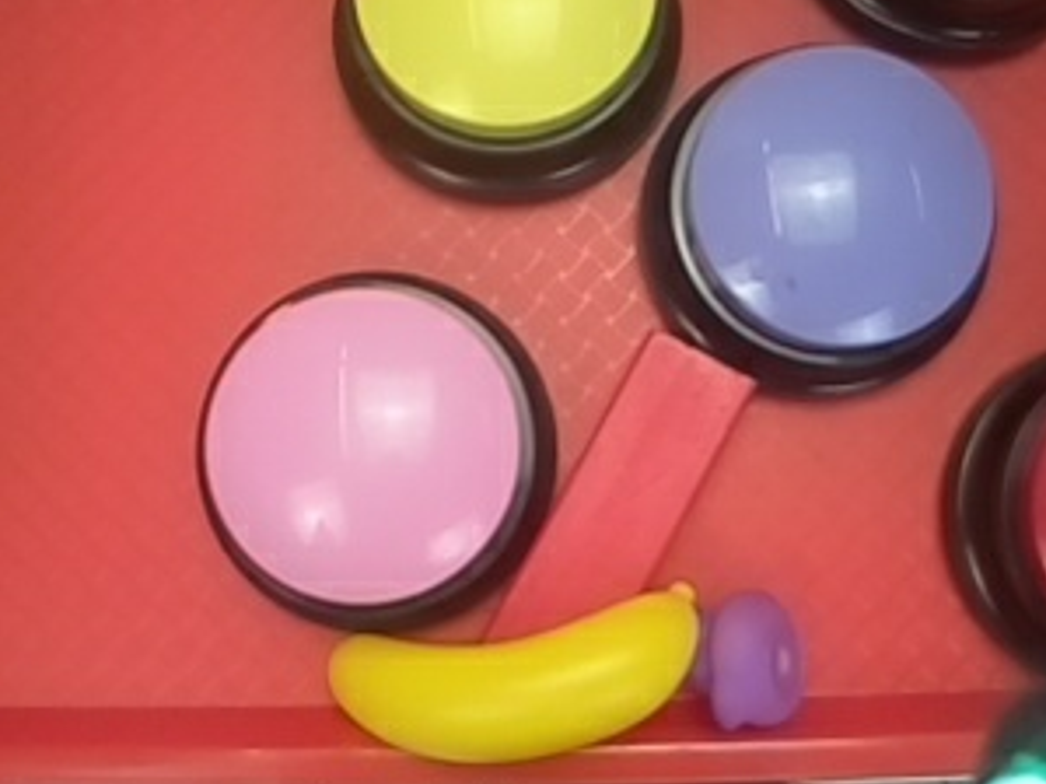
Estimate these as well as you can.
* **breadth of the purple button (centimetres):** 7.6
